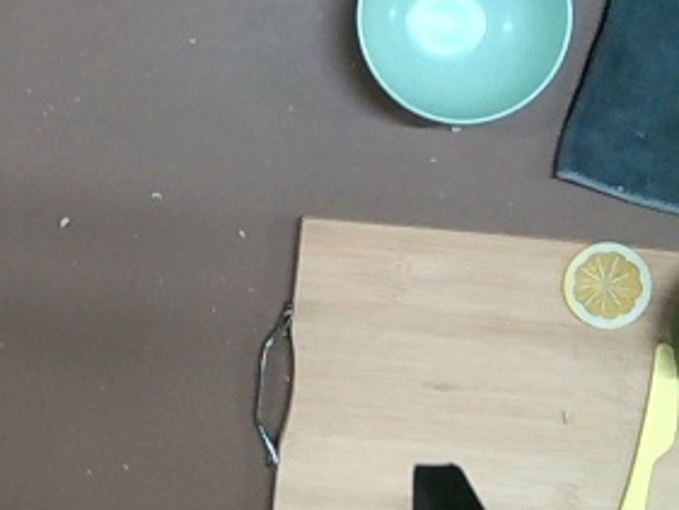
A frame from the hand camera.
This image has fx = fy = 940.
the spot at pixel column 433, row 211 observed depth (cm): 65
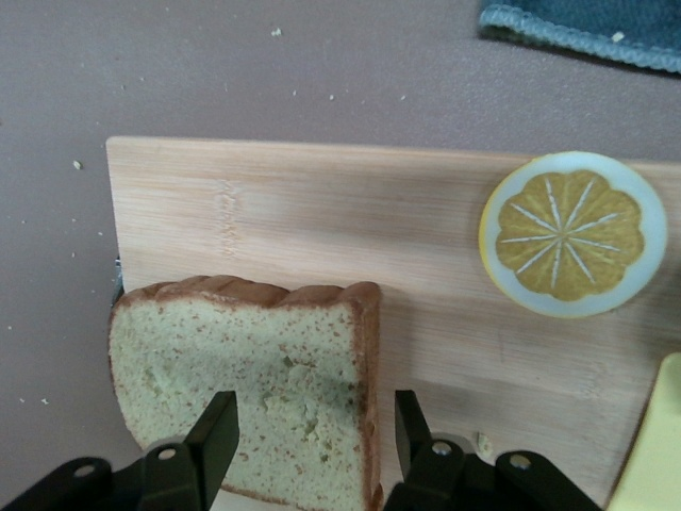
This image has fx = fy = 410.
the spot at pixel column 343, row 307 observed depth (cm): 16
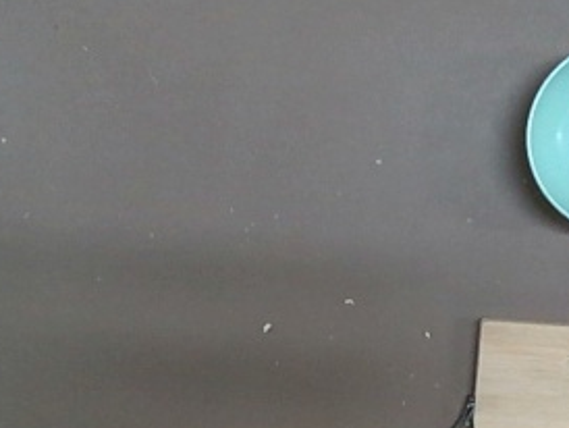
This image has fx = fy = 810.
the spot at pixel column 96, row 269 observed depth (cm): 64
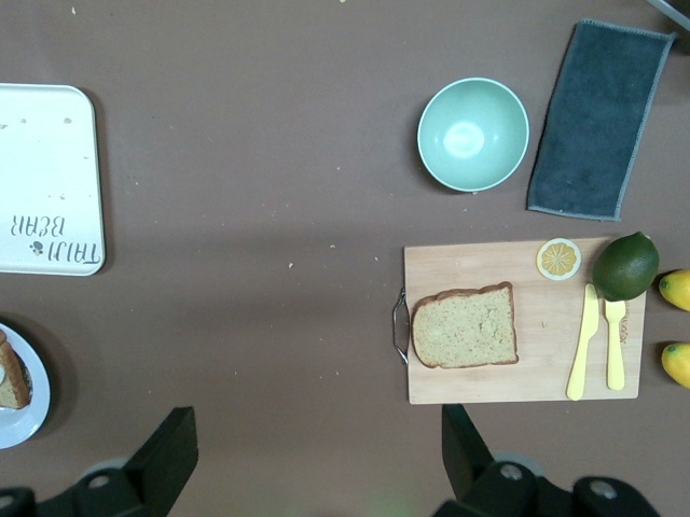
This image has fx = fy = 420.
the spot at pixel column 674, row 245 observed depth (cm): 56
